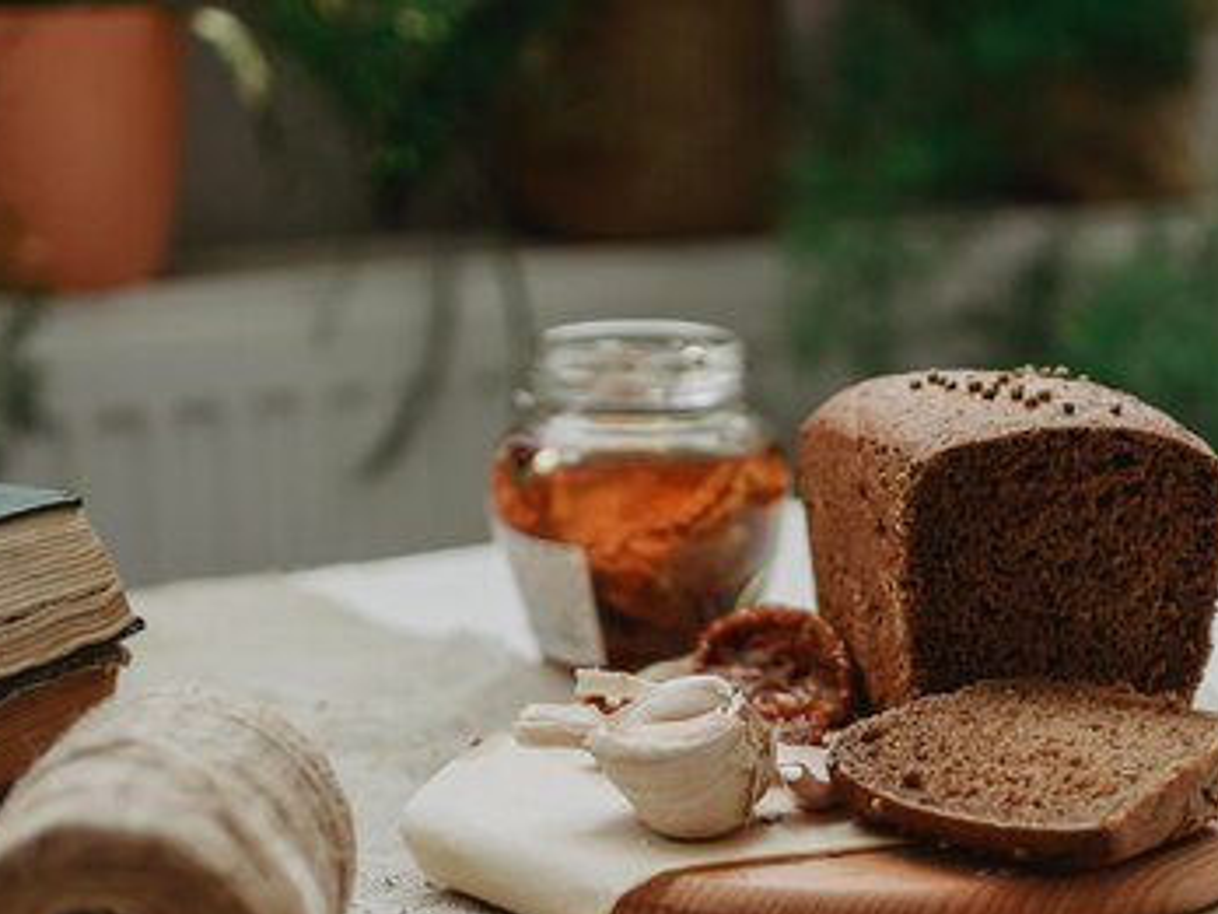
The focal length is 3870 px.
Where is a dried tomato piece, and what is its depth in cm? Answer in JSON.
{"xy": [785, 670], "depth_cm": 102.8}
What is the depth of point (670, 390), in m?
1.063
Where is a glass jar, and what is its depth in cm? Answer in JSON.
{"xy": [635, 488], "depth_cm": 106.3}
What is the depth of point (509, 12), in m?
1.591
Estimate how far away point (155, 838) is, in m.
0.771
